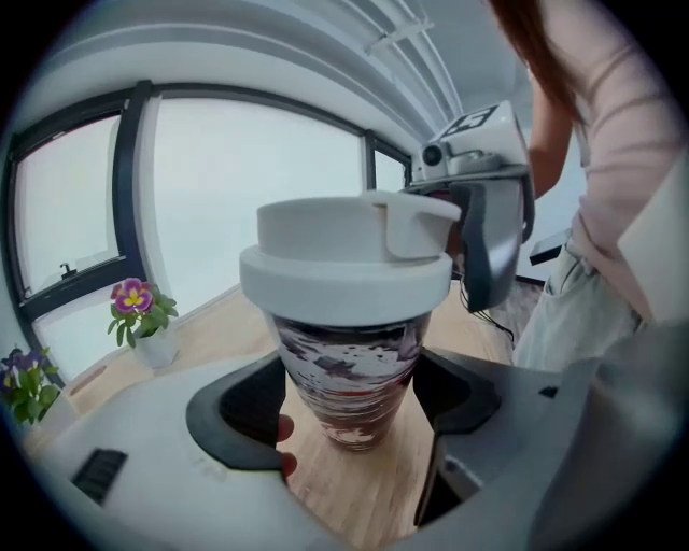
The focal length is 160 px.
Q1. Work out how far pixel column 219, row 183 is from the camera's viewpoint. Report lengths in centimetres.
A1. Its depth is about 64.3 centimetres.

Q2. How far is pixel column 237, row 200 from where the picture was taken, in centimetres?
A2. 73.4 centimetres.

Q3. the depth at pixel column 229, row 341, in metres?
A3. Pixel column 229, row 341 sits about 0.250 metres away.

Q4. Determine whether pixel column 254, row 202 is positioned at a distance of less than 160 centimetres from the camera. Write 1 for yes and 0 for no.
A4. 1

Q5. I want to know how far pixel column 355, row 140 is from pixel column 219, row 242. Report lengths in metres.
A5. It comes to 1.363 metres.

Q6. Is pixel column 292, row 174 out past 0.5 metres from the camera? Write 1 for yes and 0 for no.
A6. 1

